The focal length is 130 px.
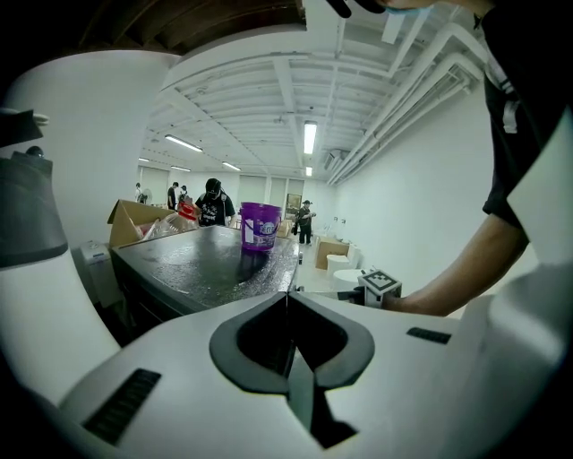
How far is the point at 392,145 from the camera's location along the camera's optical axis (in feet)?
5.37

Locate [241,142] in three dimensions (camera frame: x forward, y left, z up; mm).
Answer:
(3325, 1227, 2389)

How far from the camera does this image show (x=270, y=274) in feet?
1.11

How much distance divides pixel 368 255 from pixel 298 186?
322.7cm

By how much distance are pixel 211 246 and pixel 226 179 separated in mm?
4799

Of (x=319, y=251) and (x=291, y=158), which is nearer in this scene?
(x=319, y=251)

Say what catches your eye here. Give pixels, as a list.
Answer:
- cardboard box (134,219)

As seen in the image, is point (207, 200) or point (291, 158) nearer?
point (207, 200)

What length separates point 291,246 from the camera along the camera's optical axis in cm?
61.2

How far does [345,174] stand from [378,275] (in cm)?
449.6

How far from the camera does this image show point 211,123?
2186mm

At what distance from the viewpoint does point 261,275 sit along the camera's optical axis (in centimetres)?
32.6

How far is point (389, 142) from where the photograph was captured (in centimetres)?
169.7

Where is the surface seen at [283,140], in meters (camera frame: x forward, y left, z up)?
(2.984, 0.045, 2.164)

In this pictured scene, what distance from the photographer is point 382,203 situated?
76.57 inches

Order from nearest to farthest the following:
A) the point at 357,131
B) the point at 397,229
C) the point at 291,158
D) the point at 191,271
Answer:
the point at 191,271 < the point at 397,229 < the point at 357,131 < the point at 291,158

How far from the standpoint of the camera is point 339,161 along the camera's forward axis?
10.410ft

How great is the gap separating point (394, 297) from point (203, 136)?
4.33m
